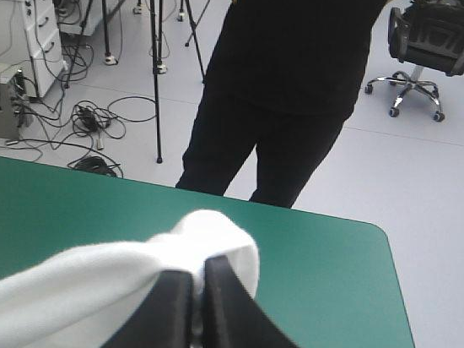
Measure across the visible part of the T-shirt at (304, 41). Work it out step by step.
True size: about 31.1 cm
Edge pixels: (226, 16), (366, 61)
Size in pixels = sqrt((366 - 226)^2 + (61 - 16)^2) = 147 px
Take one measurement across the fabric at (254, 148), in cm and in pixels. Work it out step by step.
True size: about 35.2 cm
Edge pixels: (191, 136), (320, 161)
Size in pixels = sqrt((320 - 191)^2 + (161 - 136)^2) = 131 px
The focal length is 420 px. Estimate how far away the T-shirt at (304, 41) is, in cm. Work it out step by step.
Distance from the camera = focal length * true size / size in pixels = 420 * 31.1 / 147 = 88.9 cm
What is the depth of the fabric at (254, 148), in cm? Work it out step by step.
Distance from the camera = focal length * true size / size in pixels = 420 * 35.2 / 131 = 112.9 cm
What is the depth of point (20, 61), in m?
2.23
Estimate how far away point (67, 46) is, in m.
2.79
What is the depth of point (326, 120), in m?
1.00
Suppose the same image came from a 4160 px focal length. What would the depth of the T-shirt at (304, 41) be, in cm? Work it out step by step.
Distance from the camera = focal length * true size / size in pixels = 4160 * 31.1 / 147 = 880.1 cm
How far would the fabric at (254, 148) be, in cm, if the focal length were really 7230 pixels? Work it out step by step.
Distance from the camera = focal length * true size / size in pixels = 7230 * 35.2 / 131 = 1942.7 cm
